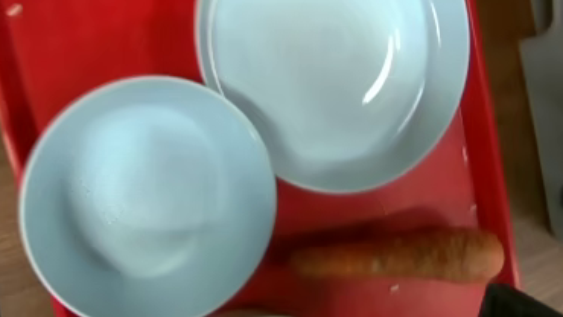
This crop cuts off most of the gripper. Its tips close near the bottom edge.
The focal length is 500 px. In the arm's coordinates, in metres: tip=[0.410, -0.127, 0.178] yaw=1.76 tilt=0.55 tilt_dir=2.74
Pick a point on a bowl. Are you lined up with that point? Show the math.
Bowl: at (148, 194)
Going straight down, the gripper lands at: (131, 191)
Error right in the image ~ 0.009 m
Error up in the image ~ -0.002 m
Image right, in the arm's axes = (cos(yaw), sin(yaw)) = (cos(1.76), sin(1.76)) = (-0.188, 0.982)
Image up, in the arm's axes = (-sin(yaw), cos(yaw)) = (-0.982, -0.188)
Move = error right * image right + error up * image up = 0.009 * (-0.188, 0.982) + (-0.002) * (-0.982, -0.188) = (0.000, 0.009) m
Target = tip + move = (0.410, -0.127) + (0.000, 0.009) = (0.410, -0.118) m
Distance to move = sqrt(0.000**2 + 0.009**2) = 0.009 m
Lined up (within 0.02 m)? 0.009 < 0.02, so yes
